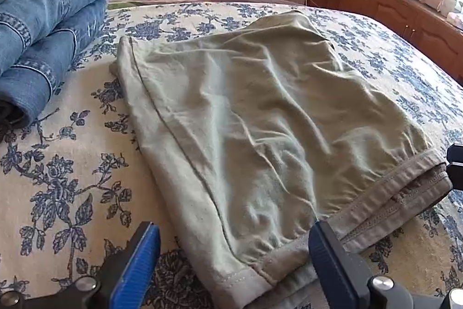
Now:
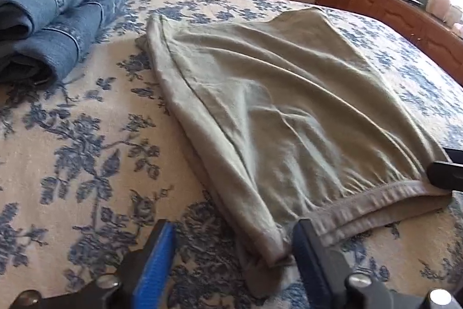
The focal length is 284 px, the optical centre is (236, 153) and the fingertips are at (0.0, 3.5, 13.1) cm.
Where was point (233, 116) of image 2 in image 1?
[204, 148]
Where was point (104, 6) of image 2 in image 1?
[76, 31]
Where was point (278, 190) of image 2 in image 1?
[250, 227]
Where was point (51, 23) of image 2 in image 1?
[20, 59]
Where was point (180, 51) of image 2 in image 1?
[153, 76]
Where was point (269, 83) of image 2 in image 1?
[245, 109]
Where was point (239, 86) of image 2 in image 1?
[212, 111]
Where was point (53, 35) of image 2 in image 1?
[21, 73]
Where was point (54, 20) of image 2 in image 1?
[22, 56]
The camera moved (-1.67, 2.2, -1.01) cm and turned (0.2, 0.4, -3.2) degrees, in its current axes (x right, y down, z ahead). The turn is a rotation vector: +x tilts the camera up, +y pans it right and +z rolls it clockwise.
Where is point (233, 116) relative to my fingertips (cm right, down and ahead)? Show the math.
Match in image 1: (204, 148)
Lens distortion: small
With the camera's turn undone = (204, 148) rotated by (-0.2, -0.4, 3.2) degrees = (202, 147)
Parallax in x = 202 − 233 = -31 px
Pixels from centre = 202 − 236 = -34 px
Depth = (focal length × move right − pixels from centre × move ahead) / parallax = (284 × (-1.67) − (-34) × (-1.01)) / (-31) = (-474.28 − 34.34) / (-31) = -508.62 / (-31) = 16.4 cm
Right of the camera = (x − centre x) × depth / focal length = (233 − 236) × 16.4 / 284 = -0.2 cm
Down from the camera = (y − centre y) × depth / focal length = (116 − 153) × 16.4 / 284 = -2.1 cm
Offset = (right, down, depth) − fingertips = (-0.2, -2.1, 16.4) − (0.0, 3.5, 13.1) = (-0.2, -5.6, 3.3) cm
If I closed now, would that point be between the fingertips? no
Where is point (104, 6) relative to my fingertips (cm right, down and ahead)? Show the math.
Match in image 1: (76, 31)
Lens distortion: too large to triangulate
Depth ≈ 23.3 cm
Right of the camera ≈ -13.1 cm
Down from the camera ≈ -14.6 cm
Offset = (right, down, depth) − fingertips = (-13.1, -14.6, 23.3) − (0.0, 3.5, 13.1) = (-13.1, -18.1, 10.2) cm
If I closed now, would that point be between the fingertips? no
